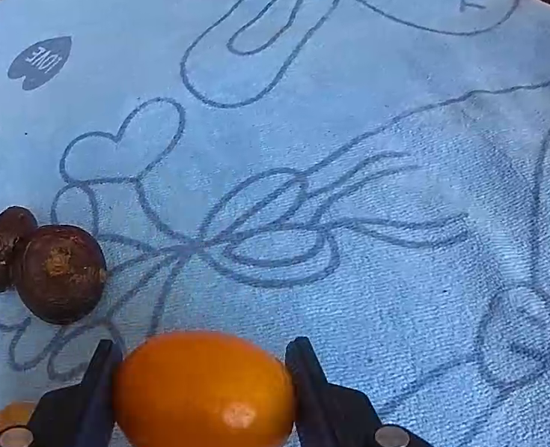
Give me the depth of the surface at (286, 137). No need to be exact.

about 231 millimeters

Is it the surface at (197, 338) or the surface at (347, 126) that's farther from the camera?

the surface at (347, 126)

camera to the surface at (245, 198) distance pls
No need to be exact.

about 210 millimeters

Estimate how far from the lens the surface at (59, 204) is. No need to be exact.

about 224 millimeters

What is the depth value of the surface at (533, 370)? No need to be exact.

about 139 millimeters

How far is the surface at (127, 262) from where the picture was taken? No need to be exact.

about 196 millimeters

